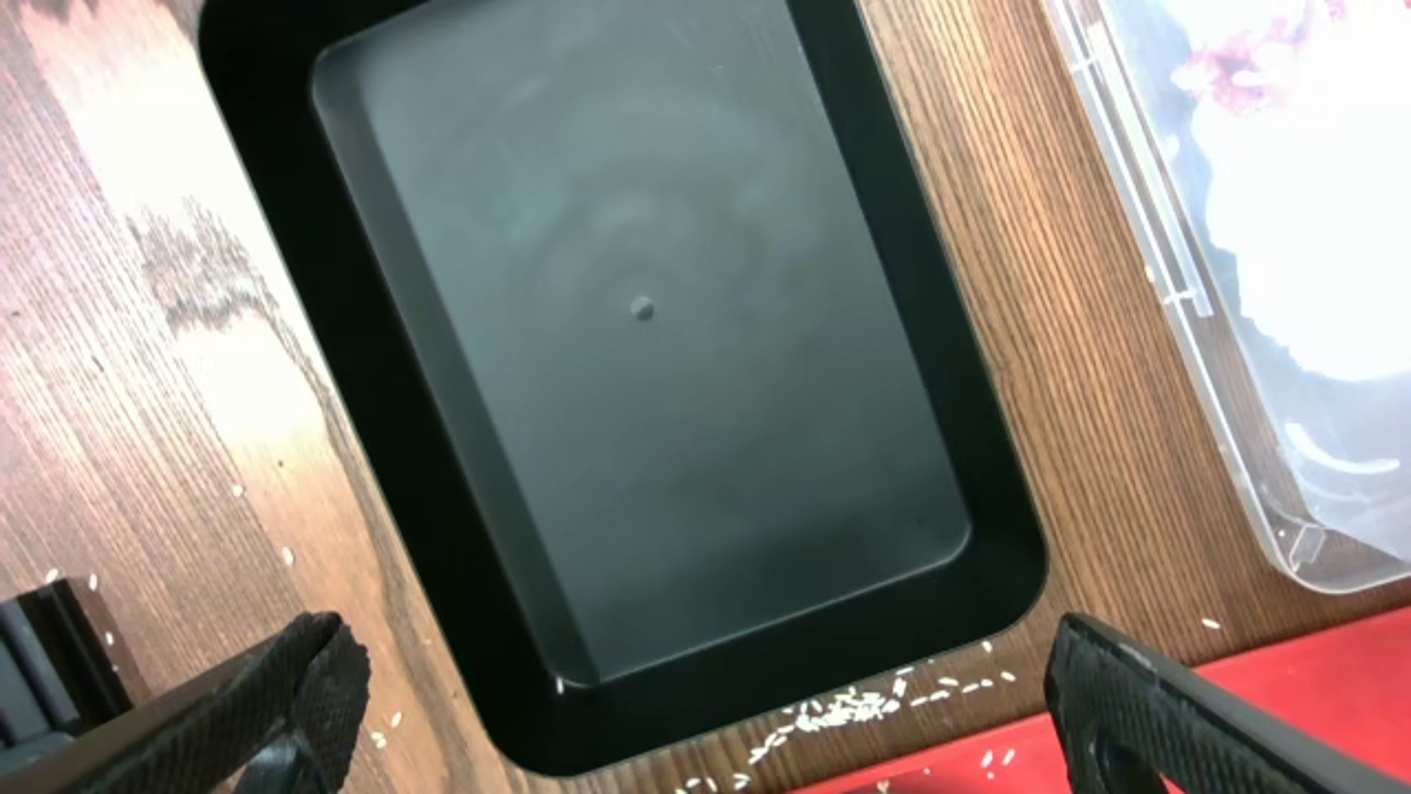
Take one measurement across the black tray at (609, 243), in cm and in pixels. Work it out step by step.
Physical span ≈ 19.2 cm
Opposite edges: (349, 407), (924, 203)
Span in the image = √((924 − 349)² + (407 − 203)²) = 610 px
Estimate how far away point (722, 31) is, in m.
0.24
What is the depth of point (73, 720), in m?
0.27
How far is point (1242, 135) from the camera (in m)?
0.22
